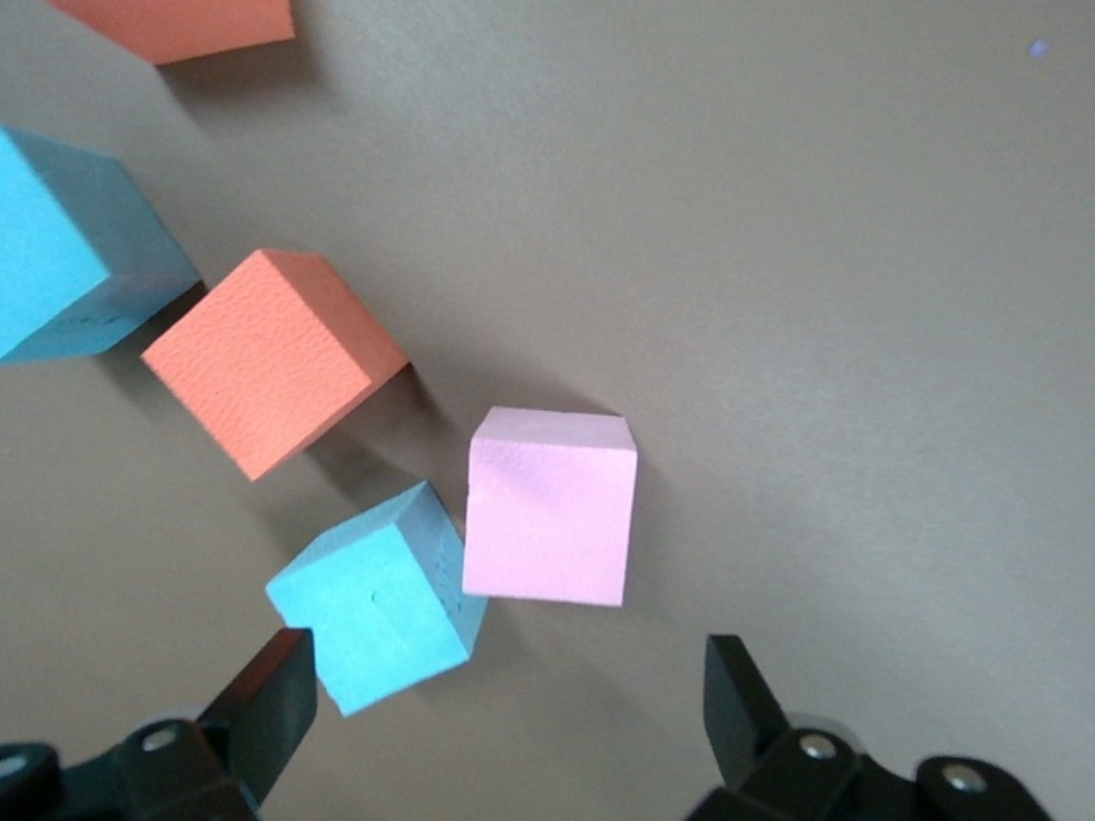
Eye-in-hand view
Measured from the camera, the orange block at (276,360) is 23.3 cm away.
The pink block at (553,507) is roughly 6.0 cm across.
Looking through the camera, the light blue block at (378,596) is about 25.2 cm away.
